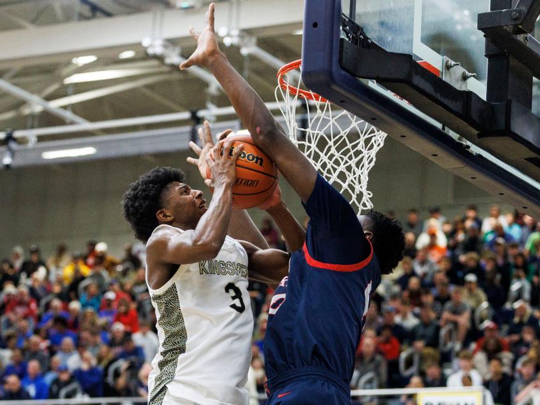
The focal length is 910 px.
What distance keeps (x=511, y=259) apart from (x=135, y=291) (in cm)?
637

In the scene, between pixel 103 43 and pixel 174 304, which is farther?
pixel 103 43

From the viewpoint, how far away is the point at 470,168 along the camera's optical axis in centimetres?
383

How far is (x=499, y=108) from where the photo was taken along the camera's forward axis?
11.8 ft

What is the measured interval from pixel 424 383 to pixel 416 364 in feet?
0.85

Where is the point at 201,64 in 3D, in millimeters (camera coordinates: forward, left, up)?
(3685, 278, 562)

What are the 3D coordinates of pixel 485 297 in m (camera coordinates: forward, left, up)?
(12.64, -3.02, -1.32)

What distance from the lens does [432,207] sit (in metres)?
19.0

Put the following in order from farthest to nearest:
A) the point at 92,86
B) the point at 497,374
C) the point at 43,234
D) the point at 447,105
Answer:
the point at 43,234
the point at 92,86
the point at 497,374
the point at 447,105

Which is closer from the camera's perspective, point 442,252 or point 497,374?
point 497,374

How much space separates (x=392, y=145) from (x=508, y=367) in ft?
30.4

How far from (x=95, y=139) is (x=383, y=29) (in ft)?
45.5

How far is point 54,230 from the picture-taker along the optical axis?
22654 millimetres

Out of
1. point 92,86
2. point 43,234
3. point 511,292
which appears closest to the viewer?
point 511,292

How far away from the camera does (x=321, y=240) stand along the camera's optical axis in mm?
3581

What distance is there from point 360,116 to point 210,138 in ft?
2.44

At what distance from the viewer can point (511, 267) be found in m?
13.2

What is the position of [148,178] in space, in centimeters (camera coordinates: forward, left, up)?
(395, 53, 10)

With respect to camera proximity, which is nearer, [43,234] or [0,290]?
[0,290]

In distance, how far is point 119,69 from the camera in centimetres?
1689

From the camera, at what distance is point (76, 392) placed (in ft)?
40.0

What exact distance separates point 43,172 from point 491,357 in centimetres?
1507

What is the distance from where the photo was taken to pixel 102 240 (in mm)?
22053
